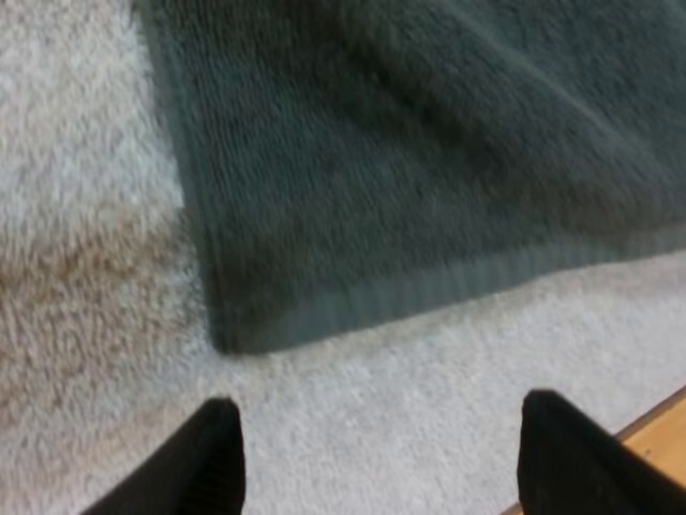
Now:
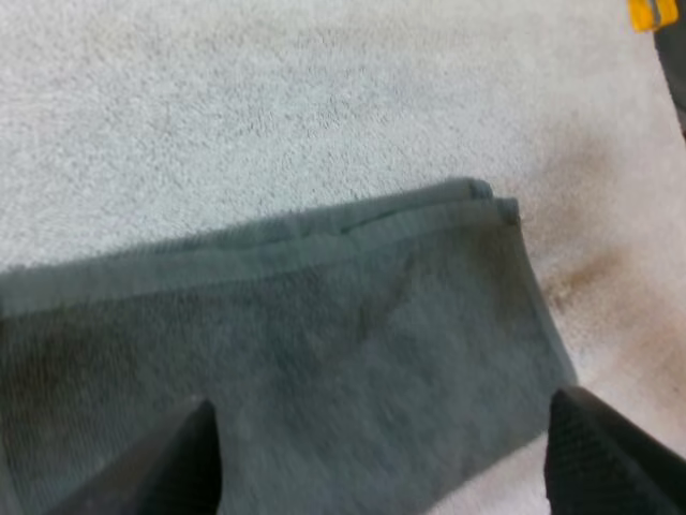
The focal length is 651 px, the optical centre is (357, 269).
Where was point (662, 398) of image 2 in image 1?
out of view
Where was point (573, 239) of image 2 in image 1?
out of view
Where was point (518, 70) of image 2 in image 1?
out of view
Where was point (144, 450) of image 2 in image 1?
on the gripper
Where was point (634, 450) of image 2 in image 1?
on the gripper
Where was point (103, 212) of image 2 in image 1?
out of view
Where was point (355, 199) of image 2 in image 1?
out of view
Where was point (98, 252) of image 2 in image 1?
out of view
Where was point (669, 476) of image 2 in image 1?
on the gripper
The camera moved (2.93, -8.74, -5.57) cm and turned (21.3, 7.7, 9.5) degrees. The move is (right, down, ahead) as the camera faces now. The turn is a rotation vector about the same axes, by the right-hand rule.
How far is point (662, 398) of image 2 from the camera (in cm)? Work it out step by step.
Same point in image 1: out of view, so can't triangulate
Depth by eye ≈ 47.7 cm
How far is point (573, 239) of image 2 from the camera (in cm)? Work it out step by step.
Same point in image 1: out of view, so can't triangulate
Depth by eye ≈ 43.0 cm
